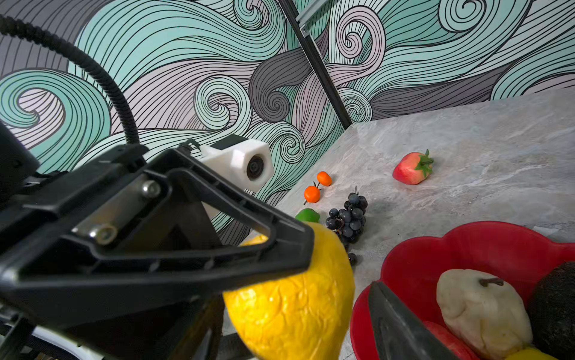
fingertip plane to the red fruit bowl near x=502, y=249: 10 cm.
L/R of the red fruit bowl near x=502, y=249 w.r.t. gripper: Right.
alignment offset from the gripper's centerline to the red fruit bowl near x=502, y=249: 23 cm right, then 8 cm down.
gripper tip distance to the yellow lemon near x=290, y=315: 3 cm.
